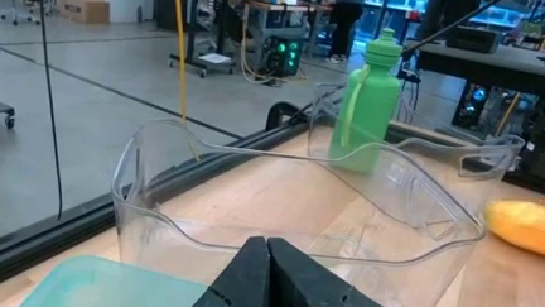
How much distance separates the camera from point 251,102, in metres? 3.602
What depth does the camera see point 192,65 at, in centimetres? 424.2
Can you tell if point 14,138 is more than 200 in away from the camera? No
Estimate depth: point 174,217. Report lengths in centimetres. 41.6
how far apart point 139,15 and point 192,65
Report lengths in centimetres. 222.9
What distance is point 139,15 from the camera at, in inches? 230.7
